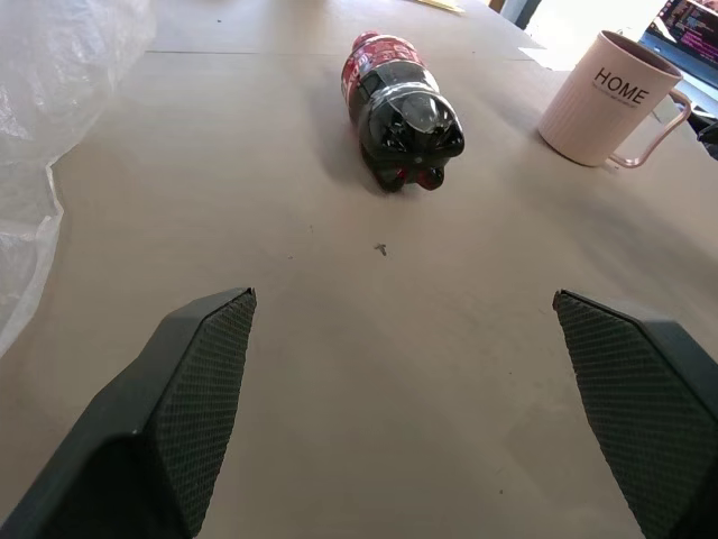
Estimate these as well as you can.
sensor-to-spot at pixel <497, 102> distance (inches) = 17
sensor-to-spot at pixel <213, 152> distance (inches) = 9
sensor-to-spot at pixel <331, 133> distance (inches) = 11
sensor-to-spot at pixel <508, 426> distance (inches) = 7
